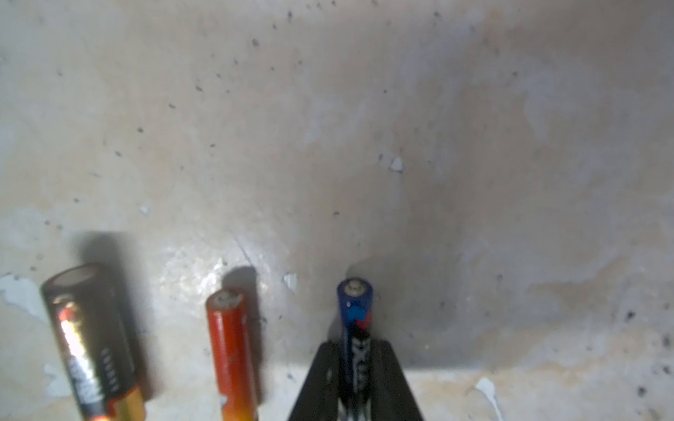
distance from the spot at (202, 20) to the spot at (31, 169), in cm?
5.9cm.
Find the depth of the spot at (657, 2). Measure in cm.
6.9cm.
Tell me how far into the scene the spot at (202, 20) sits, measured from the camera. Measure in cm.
7.1cm.
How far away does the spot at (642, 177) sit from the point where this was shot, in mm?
82mm.
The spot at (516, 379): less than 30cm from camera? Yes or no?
Yes.
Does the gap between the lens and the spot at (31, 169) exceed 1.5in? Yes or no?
Yes.
